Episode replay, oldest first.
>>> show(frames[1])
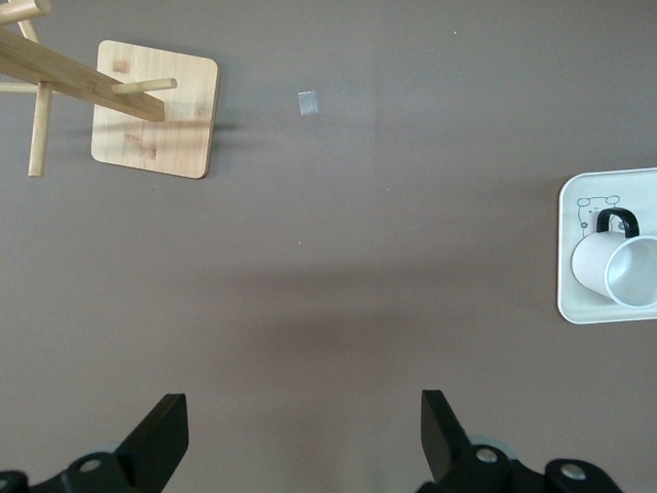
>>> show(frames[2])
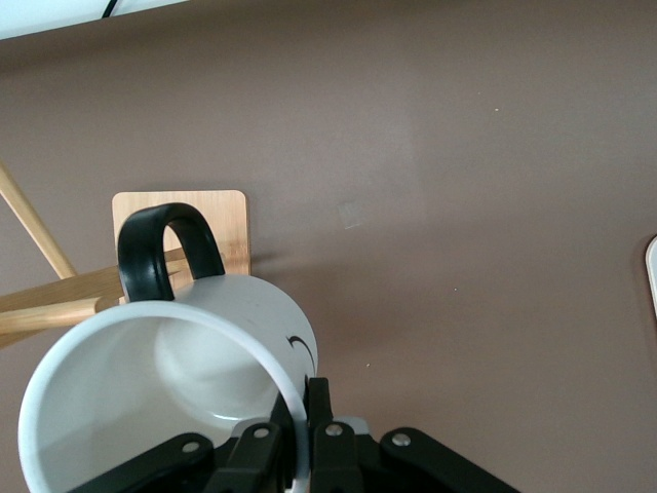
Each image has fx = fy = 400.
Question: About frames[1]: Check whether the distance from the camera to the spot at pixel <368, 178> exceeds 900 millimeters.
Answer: no

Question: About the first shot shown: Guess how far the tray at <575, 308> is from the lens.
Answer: roughly 579 millimeters

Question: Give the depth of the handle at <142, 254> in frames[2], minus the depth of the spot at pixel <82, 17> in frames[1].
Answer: -395 millimeters

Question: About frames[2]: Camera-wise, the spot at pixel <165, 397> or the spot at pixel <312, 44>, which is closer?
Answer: the spot at pixel <165, 397>

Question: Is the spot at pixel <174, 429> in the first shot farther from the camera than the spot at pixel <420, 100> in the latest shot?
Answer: no

